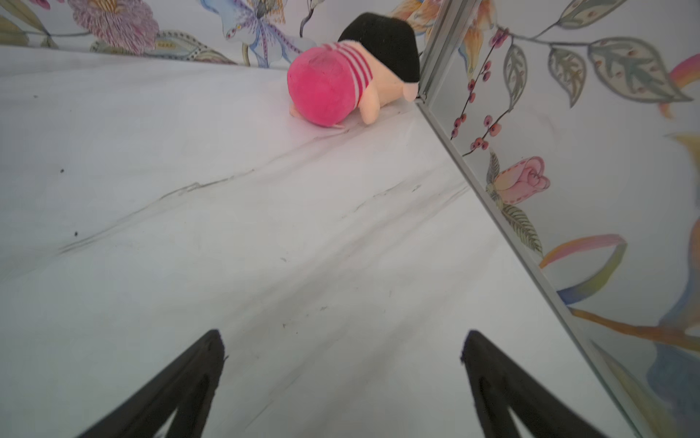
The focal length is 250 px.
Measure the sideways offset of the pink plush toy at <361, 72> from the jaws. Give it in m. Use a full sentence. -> The side offset from the fingertips to the pink plush toy at <361, 72> works out to 0.027 m right.
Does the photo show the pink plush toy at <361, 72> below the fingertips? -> No.
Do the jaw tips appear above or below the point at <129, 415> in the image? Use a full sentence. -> In the image, the jaw tips are above the point at <129, 415>.
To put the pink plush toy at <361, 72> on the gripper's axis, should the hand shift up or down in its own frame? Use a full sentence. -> For pointing at the pink plush toy at <361, 72>, the required vertical shift in the gripper frame is up.
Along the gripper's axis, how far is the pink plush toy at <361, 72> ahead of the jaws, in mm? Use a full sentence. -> The axial distance from the jaws to the pink plush toy at <361, 72> is 243 mm.
